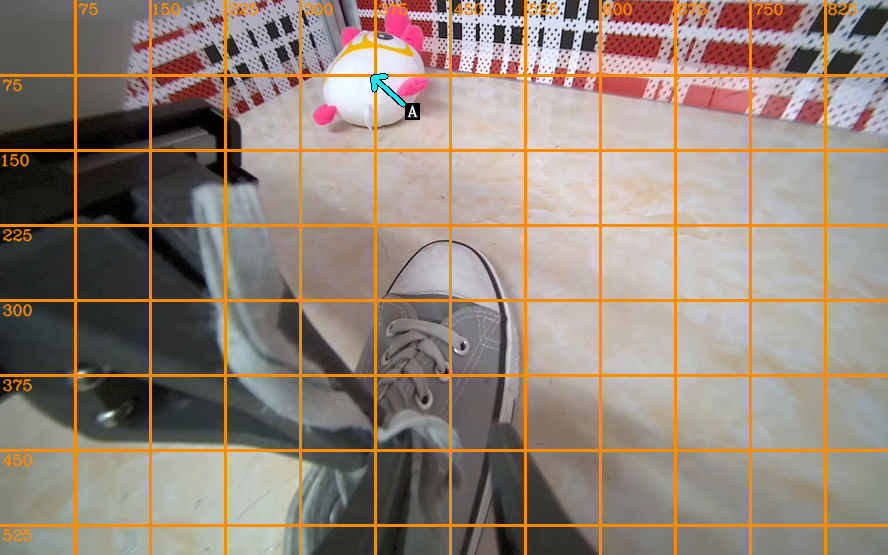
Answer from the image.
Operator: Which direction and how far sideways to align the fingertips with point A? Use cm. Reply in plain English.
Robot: The arm's lateral step to align the jaws with point A is 8.6 cm left.
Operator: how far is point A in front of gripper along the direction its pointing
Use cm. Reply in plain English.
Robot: The remaining forward travel before the fingers are even with point A is 34.1 cm.
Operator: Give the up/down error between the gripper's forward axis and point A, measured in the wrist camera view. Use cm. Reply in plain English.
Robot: According to the wrist camera, point A sits relative to the claw's center line at 11.6 cm up.
